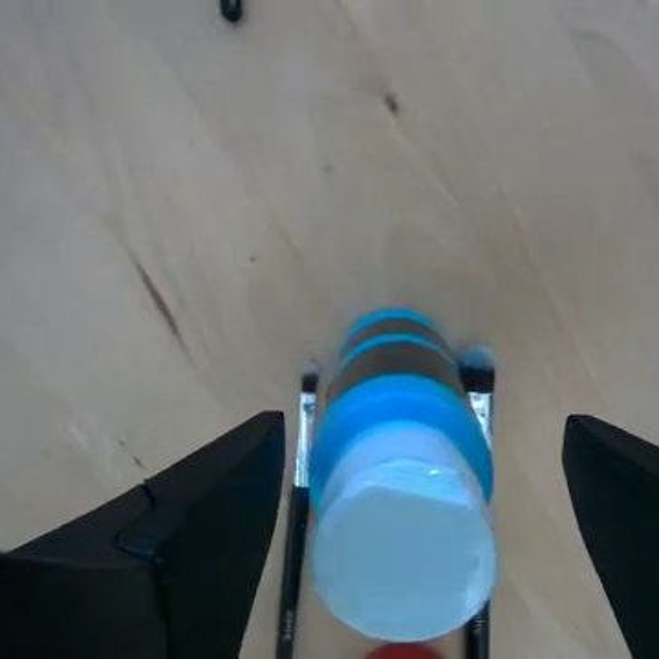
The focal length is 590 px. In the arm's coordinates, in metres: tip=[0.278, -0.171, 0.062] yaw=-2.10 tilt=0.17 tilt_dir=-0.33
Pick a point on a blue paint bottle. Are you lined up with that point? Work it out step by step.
Blue paint bottle: pixel (399, 465)
Where the gripper would land: (422, 438)
Gap right in the image ≈ -0.004 m
Gap up in the image ≈ 0.006 m (as if seen from straight overhead; perspective puts the point's pixel below the landing spot)
Image right, in the arm's axes = (cos(yaw), sin(yaw)) = (cos(-2.10), sin(-2.10)) = (-0.505, -0.863)
Image up, in the arm's axes = (-sin(yaw), cos(yaw)) = (0.863, -0.505)
Move = gap right · image right + gap up · image up = -0.004 · (-0.505, -0.863) + 0.006 · (0.863, -0.505) = (0.007, 0.000) m
Target = tip + move = (0.278, -0.171) + (0.007, 0.000) = (0.285, -0.171) m
Distance to move = √(0.007² + 0.000²) = 0.007 m
Lined up (within 0.02 m)? 0.007 < 0.02, so yes
